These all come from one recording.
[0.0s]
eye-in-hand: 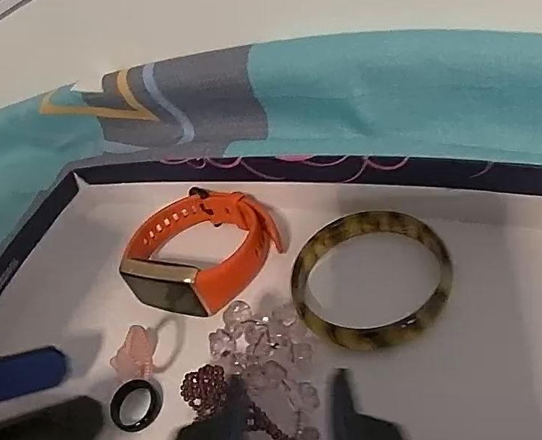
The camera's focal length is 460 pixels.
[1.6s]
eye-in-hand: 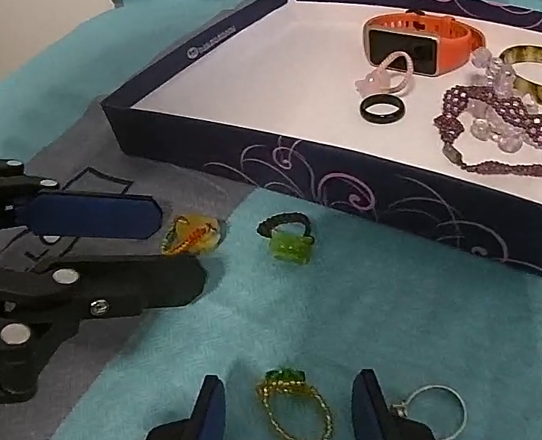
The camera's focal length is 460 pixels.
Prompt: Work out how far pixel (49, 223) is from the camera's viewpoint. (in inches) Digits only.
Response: 6.5

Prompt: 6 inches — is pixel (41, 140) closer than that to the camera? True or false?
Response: false

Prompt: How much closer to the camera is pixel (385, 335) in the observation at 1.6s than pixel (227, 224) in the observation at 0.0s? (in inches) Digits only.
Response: 3.5

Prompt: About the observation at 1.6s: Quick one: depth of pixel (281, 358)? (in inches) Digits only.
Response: 5.4

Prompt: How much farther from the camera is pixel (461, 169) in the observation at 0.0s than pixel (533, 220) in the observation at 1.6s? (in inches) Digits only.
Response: 1.6

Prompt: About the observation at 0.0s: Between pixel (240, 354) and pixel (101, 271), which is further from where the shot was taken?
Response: pixel (101, 271)

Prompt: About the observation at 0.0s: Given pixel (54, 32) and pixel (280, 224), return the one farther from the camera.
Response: pixel (54, 32)

